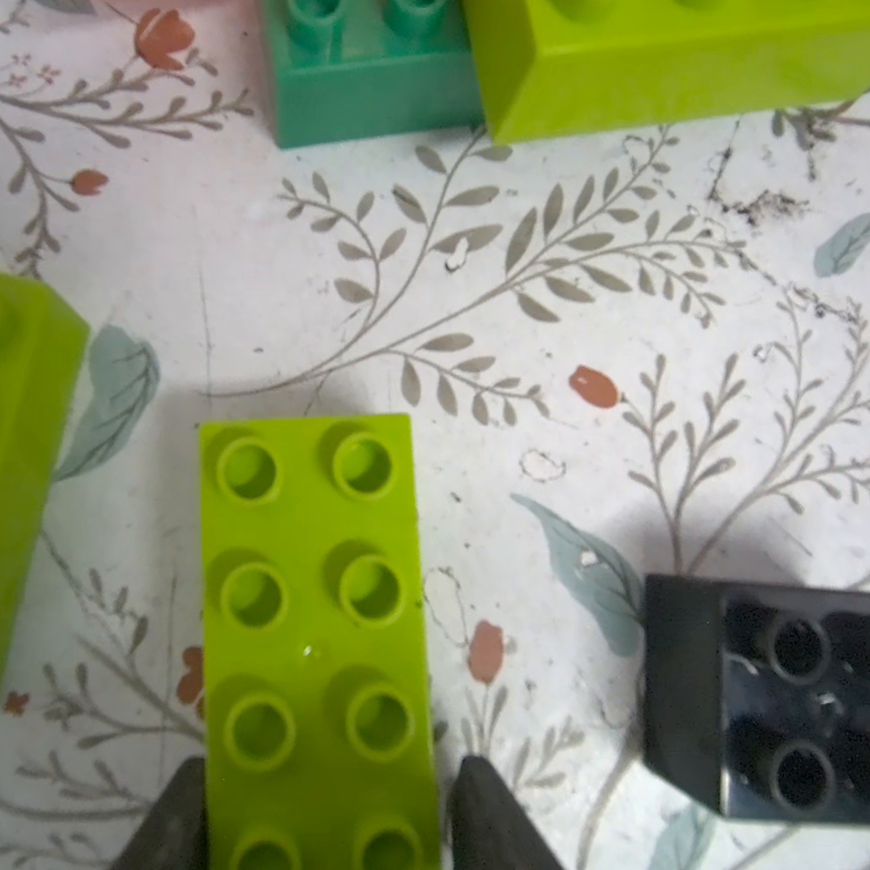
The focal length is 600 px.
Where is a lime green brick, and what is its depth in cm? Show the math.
Location: (325, 808)
Endpoints: (205, 673), (425, 664)
Apparent size = sqrt((425 - 205)^2 + (673 - 664)^2) = 220 px
Actual size: about 3.0 cm
Depth = focal length * actual size / apparent size = 600 * 3.0 / 220 = 8.2 cm
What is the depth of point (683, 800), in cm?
9.8
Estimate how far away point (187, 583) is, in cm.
9.7
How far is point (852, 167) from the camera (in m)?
0.115
